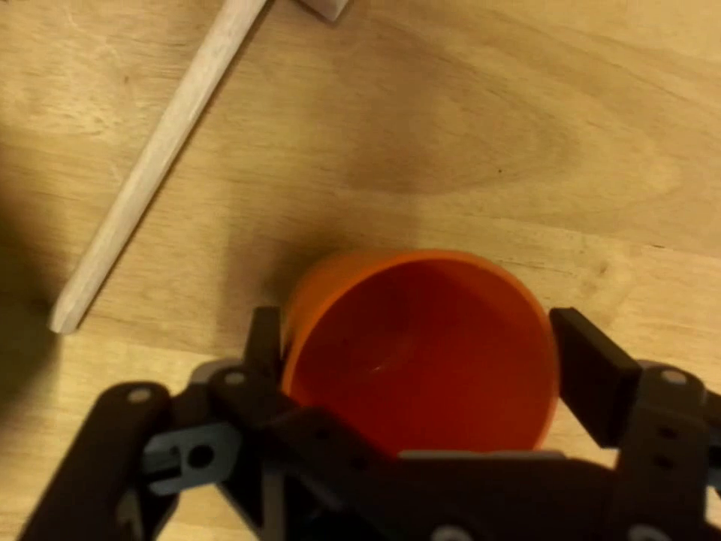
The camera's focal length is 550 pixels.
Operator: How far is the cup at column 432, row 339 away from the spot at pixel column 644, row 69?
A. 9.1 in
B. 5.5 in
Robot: B. 5.5 in
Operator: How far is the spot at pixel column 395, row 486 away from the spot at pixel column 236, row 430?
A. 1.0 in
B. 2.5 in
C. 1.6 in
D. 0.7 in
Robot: C. 1.6 in
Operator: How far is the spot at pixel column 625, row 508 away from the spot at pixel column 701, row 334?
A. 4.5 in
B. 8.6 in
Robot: B. 8.6 in
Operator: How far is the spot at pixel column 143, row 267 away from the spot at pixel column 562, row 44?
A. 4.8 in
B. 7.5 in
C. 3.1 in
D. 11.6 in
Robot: B. 7.5 in
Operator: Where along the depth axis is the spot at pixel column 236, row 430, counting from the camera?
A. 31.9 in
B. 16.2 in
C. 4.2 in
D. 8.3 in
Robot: C. 4.2 in
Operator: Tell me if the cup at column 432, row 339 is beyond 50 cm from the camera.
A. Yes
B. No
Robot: B. No
